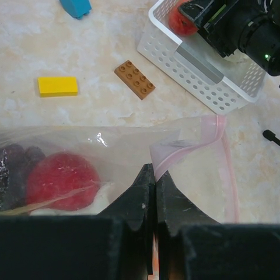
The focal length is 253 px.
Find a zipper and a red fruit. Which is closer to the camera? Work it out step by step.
Zipper: at (228, 169), depth ≈ 41.9 cm
Red fruit: at (62, 181), depth ≈ 27.1 cm
Compare the depths: 27.1 < 41.9
Answer: red fruit
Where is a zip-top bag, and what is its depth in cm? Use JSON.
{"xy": [78, 143], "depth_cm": 33.1}
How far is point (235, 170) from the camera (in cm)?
43.0
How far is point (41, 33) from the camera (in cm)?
37.5
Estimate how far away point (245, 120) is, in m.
0.480
